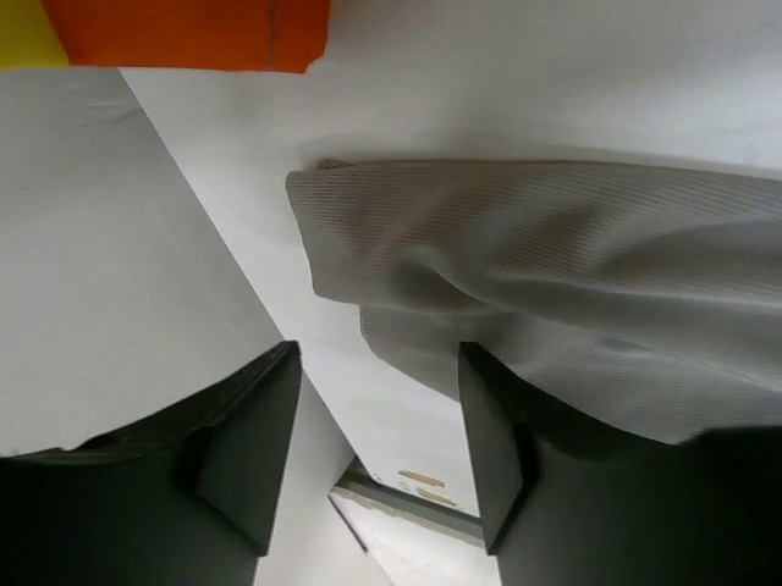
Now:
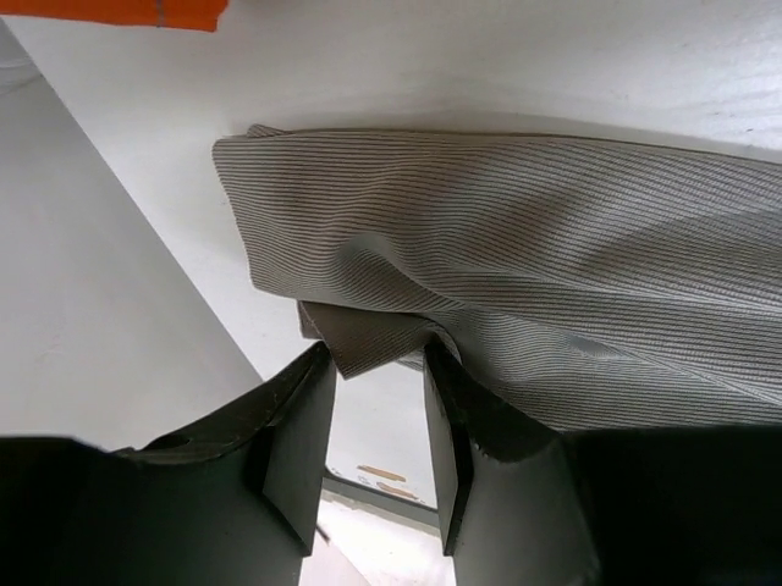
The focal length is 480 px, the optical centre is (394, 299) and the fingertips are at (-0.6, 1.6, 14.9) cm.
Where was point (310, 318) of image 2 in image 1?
[366, 320]
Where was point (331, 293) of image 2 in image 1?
[384, 299]
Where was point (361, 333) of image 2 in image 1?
[408, 334]
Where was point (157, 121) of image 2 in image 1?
[239, 153]
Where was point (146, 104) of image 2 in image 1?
[232, 138]
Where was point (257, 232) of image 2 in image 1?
[319, 248]
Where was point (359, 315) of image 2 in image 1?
[408, 317]
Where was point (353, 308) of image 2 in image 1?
[403, 311]
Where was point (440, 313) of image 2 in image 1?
[480, 313]
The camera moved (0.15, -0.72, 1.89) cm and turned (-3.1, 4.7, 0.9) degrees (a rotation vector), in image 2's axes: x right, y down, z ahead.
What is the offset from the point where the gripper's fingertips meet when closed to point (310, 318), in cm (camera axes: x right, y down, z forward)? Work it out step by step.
Same point in image 1: (366, 320)
Lens distortion: small
With the camera's turn undone = (366, 320) rotated by (3.1, -4.7, -0.9) degrees = (326, 295)
Shift in y = 295 - 318 = -23 px
Pixels from centre = 295 - 299 = -4 px
Depth = (focal length × move down - pixels from centre × move ahead) / shift = (480 × (-0.72) - (-4) × 1.89) / (-23) = (-345.6 - (-7.56)) / (-23) = -338.04 / (-23) = 14.7 cm
Right of the camera = (x - centre x) × depth / focal length = (310 - 394) × 14.7 / 480 = -2.6 cm
Down from the camera = (y - centre y) × depth / focal length = (318 - 299) × 14.7 / 480 = 0.6 cm
From the fingertips = (right, down, depth) - fingertips = (-2.6, 0.6, 14.7) - (-0.6, 1.6, 14.9) = (-2.0, -1.0, -0.2) cm
If I closed now, would that point be between the fingertips? maybe
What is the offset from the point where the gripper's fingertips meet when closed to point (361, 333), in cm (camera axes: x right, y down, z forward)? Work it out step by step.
Same point in image 1: (408, 334)
Lens distortion: small
With the camera's turn undone = (408, 334) rotated by (3.1, -4.7, -0.9) degrees = (369, 308)
Shift in y = 308 - 333 = -25 px
Pixels from centre = 308 - 299 = 9 px
Depth = (focal length × move down - pixels from centre × move ahead) / shift = (480 × (-0.72) - 9 × 1.89) / (-25) = (-345.6 - 17.01) / (-25) = -362.61 / (-25) = 14.5 cm
Right of the camera = (x - centre x) × depth / focal length = (361 - 394) × 14.5 / 480 = -1.0 cm
Down from the camera = (y - centre y) × depth / focal length = (333 - 299) × 14.5 / 480 = 1.0 cm
From the fingertips = (right, down, depth) - fingertips = (-1.0, 1.0, 14.5) - (-0.6, 1.6, 14.9) = (-0.4, -0.6, -0.4) cm
If I closed now, would that point be between the fingertips? yes
